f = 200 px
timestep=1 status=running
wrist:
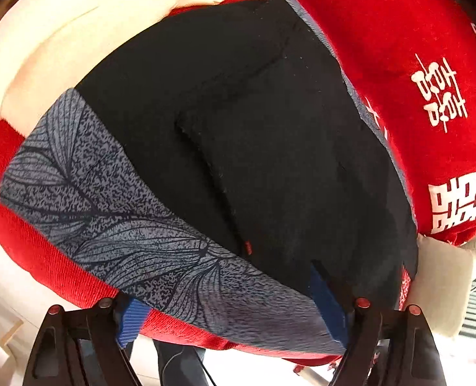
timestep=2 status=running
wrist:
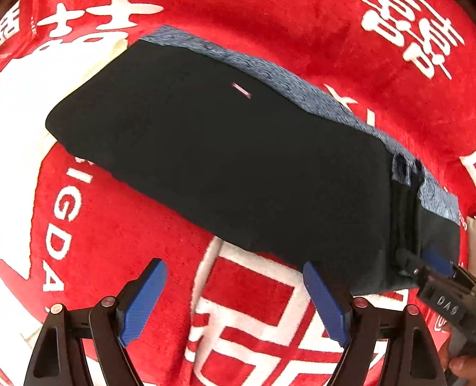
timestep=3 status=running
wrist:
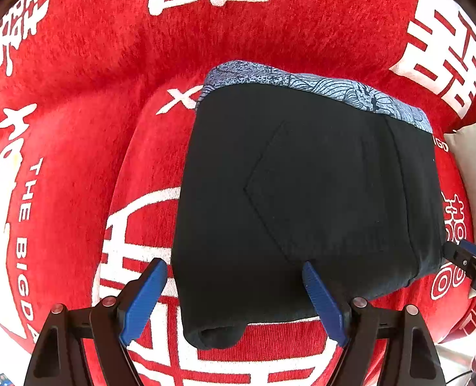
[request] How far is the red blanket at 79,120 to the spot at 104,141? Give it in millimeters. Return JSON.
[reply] {"estimate_mm": 71}
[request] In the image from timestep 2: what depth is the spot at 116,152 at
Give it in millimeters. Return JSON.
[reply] {"estimate_mm": 140}
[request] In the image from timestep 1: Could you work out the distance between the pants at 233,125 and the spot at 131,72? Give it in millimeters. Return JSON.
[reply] {"estimate_mm": 71}
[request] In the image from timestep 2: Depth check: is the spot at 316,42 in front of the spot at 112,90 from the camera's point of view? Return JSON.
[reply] {"estimate": false}
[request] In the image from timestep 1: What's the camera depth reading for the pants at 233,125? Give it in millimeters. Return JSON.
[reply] {"estimate_mm": 119}
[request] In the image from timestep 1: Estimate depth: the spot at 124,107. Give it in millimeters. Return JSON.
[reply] {"estimate_mm": 86}
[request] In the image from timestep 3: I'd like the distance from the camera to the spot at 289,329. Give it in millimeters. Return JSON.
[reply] {"estimate_mm": 151}
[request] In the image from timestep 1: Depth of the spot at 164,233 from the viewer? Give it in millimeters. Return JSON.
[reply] {"estimate_mm": 102}
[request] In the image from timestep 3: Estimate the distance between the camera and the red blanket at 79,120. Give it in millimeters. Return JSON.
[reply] {"estimate_mm": 224}
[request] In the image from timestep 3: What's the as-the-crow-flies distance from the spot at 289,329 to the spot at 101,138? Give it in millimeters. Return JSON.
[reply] {"estimate_mm": 322}
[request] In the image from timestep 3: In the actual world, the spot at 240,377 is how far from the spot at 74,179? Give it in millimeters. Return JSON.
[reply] {"estimate_mm": 303}
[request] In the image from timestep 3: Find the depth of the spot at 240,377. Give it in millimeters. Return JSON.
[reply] {"estimate_mm": 136}
